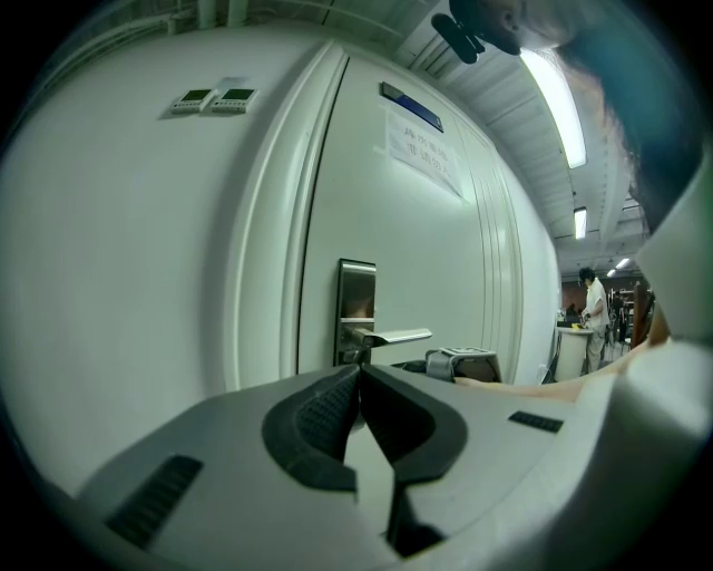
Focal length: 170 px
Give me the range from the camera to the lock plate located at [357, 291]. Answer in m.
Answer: I'd estimate 0.296 m.
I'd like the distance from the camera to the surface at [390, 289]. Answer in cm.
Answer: Roughly 33.5 cm from the viewpoint.
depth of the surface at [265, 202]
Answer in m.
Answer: Somewhere near 0.234 m.
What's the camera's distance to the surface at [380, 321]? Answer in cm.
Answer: Somewhere near 32.2 cm.
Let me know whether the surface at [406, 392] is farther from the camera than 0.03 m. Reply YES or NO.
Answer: YES.
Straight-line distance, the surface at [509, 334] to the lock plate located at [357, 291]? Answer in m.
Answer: Close to 0.790 m.
